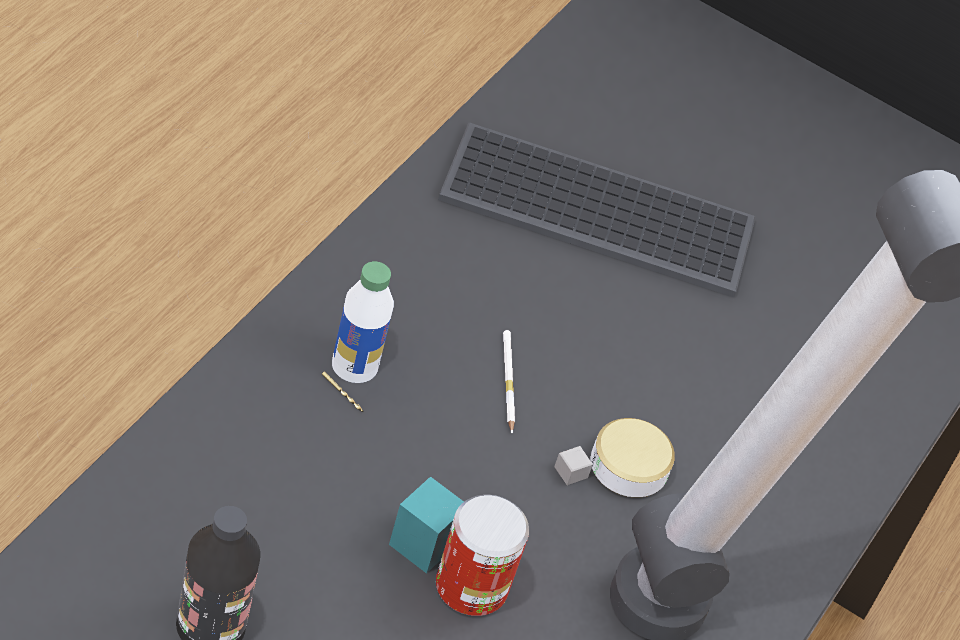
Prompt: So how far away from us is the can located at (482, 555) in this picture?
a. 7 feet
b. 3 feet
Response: a

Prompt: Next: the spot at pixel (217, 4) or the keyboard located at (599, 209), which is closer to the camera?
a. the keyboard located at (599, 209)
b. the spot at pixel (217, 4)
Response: a

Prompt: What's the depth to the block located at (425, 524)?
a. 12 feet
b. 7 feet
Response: b

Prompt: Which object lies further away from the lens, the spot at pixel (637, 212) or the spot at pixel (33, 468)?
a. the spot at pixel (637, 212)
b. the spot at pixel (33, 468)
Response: b

